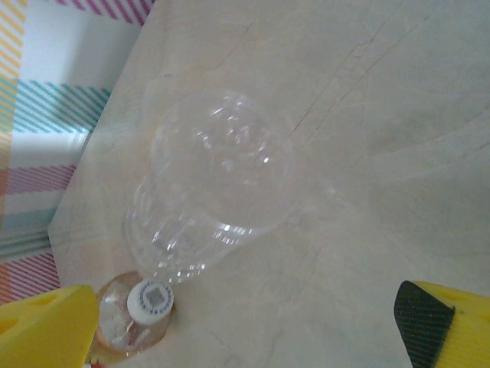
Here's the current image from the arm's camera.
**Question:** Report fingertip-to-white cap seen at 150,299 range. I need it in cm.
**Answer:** Around 14.5 cm, I'd say.

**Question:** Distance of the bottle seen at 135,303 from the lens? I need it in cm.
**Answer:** Roughly 21.2 cm from the viewpoint.

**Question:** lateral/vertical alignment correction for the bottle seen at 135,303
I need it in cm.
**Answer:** Shift it 7.7 cm to the left and 9.7 cm down.

